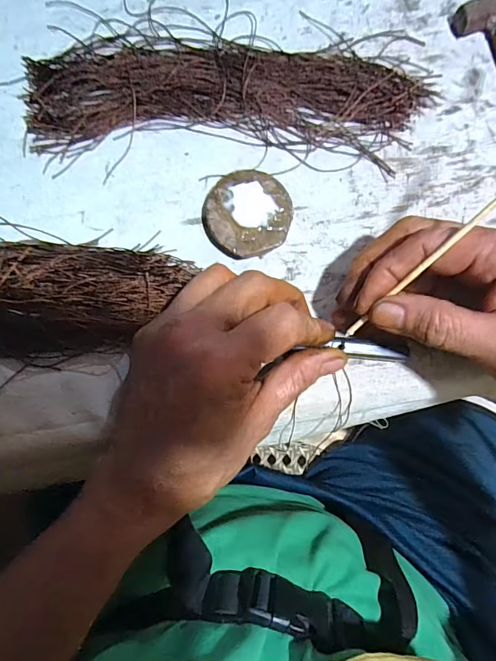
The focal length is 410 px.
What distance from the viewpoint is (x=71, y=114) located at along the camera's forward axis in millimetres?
249

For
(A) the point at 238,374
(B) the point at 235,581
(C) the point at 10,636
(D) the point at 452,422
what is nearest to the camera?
(A) the point at 238,374

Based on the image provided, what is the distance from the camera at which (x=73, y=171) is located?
0.808 ft

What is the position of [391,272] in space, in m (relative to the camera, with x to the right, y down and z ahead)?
(0.066, -0.027, 0.190)

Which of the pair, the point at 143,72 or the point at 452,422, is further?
the point at 452,422

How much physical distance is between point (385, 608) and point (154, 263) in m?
0.28

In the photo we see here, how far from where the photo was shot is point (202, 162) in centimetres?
24.9

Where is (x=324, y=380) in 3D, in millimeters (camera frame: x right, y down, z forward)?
(43, 28, 233)

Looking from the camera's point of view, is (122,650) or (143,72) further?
(143,72)

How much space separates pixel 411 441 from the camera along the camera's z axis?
0.45 metres

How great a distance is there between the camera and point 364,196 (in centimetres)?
24.8

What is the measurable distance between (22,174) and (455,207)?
0.26m

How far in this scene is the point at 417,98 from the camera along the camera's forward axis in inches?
9.85

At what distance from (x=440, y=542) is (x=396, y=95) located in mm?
370

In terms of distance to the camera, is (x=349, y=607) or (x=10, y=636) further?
(x=349, y=607)

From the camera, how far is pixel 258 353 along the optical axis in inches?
7.01

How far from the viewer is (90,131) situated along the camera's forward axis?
0.25 meters

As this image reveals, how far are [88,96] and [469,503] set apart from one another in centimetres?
47.2

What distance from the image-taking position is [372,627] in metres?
0.28

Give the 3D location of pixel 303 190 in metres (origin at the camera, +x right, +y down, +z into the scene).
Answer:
(0.033, -0.083, 0.248)

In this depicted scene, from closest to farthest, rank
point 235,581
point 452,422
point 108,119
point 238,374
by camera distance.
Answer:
point 238,374 → point 108,119 → point 235,581 → point 452,422

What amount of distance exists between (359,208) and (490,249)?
0.301ft

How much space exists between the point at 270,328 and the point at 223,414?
4.3 cm
